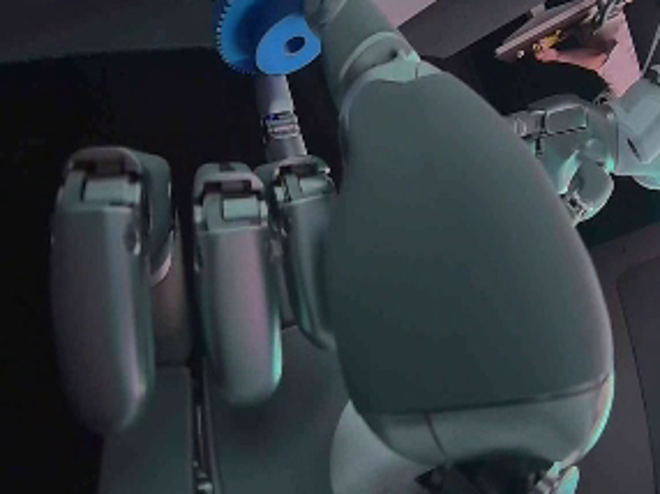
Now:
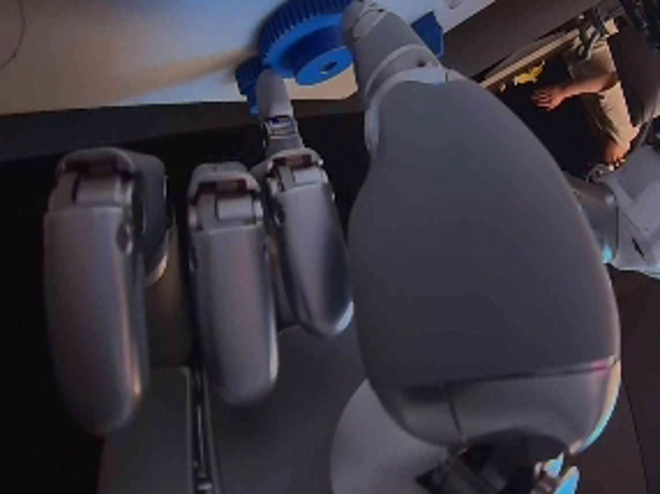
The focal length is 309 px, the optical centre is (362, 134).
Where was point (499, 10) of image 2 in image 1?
out of view
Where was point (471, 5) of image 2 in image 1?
out of view
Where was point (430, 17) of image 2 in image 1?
out of view
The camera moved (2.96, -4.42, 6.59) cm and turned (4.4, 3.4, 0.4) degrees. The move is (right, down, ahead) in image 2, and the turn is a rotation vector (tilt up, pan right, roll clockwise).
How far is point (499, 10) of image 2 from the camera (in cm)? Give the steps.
In image 1: out of view, so can't triangulate
Depth by eye ≈ 28.2 cm
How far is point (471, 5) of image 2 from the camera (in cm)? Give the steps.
In image 1: out of view, so can't triangulate
Depth by eye ≈ 23.3 cm
